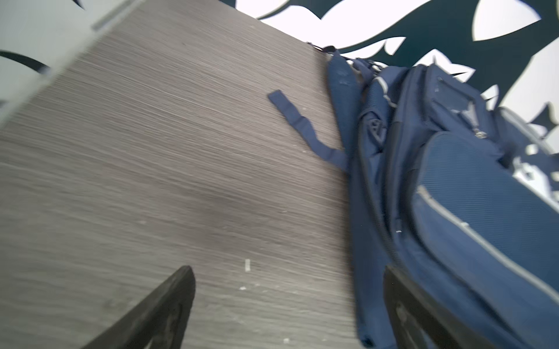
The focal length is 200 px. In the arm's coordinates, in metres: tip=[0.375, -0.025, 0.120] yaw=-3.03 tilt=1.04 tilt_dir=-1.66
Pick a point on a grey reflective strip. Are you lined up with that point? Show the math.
Grey reflective strip: at (505, 261)
Going straight down, the gripper lands at: (248, 285)
Error right in the picture ≈ 0.230 m
Error up in the picture ≈ 0.017 m
Picture right, in the arm's axes = (cos(yaw), sin(yaw)) = (cos(-3.03), sin(-3.03)) = (-0.994, -0.111)
Picture up, in the arm's axes = (-sin(yaw), cos(yaw)) = (0.111, -0.994)
Move = error right × picture right + error up × picture up = 0.230 × (-0.994, -0.111) + 0.017 × (0.111, -0.994) = (-0.227, -0.042) m
New position = tip + move = (0.375, -0.025) + (-0.227, -0.042) = (0.148, -0.067) m
Distance to move = √((-0.227)² + (-0.042)²) = 0.231 m
Lined up (within 0.02 m)? 0.231 ≥ 0.02, so no
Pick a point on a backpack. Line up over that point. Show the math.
Backpack: at (449, 220)
Going straight down, the gripper lands at: (248, 285)
Error right in the picture ≈ 0.180 m
Error up in the picture ≈ 0.051 m
Picture right, in the arm's axes = (cos(yaw), sin(yaw)) = (cos(-3.03), sin(-3.03)) = (-0.994, -0.111)
Picture up, in the arm's axes = (-sin(yaw), cos(yaw)) = (0.111, -0.994)
Move = error right × picture right + error up × picture up = 0.180 × (-0.994, -0.111) + 0.051 × (0.111, -0.994) = (-0.173, -0.071) m
New position = tip + move = (0.375, -0.025) + (-0.173, -0.071) = (0.202, -0.096) m
Distance to move = √((-0.173)² + (-0.071)²) = 0.187 m
Already lined up (within 0.02 m)? 0.187 ≥ 0.02, so no
